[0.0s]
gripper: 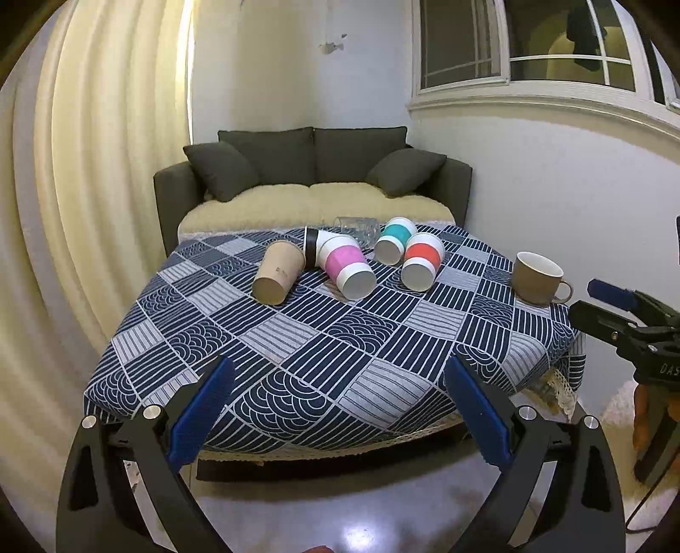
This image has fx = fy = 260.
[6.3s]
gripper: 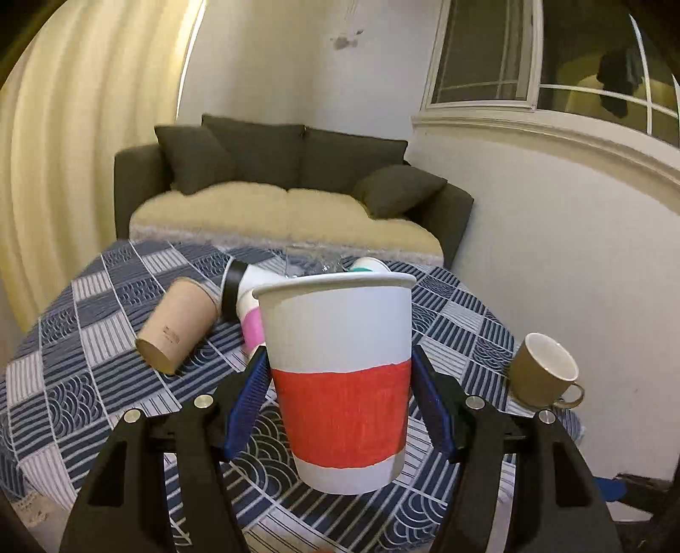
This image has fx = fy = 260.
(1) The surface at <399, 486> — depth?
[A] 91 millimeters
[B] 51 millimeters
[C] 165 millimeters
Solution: [C]
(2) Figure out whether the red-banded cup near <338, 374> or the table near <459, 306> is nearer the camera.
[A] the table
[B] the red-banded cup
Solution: [B]
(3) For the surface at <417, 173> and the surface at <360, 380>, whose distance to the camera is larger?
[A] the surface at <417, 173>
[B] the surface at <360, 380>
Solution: [A]
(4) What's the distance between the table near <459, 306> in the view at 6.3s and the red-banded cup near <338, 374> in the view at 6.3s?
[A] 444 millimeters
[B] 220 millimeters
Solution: [A]
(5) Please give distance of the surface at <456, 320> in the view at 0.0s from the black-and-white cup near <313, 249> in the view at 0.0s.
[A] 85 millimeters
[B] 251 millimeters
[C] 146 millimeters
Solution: [B]
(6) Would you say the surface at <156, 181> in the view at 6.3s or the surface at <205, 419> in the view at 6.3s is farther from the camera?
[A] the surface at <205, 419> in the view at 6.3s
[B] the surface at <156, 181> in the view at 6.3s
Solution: [B]
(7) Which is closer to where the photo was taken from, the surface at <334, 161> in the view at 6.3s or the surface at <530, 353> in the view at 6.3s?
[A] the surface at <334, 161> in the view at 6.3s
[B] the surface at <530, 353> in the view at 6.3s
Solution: [B]
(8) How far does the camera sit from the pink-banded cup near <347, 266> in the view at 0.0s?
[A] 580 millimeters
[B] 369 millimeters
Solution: [B]
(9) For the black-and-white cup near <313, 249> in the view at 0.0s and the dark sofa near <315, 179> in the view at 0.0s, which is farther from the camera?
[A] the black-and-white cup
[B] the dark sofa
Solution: [B]
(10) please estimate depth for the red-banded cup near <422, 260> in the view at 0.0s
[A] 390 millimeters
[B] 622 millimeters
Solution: [A]
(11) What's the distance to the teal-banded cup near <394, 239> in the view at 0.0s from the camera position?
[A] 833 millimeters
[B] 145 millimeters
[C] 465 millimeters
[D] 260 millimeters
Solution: [C]
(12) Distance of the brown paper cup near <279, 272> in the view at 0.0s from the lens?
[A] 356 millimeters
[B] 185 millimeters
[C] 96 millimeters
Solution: [A]
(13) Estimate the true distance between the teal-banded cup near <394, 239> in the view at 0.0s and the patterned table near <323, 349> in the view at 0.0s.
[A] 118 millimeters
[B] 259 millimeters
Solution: [B]
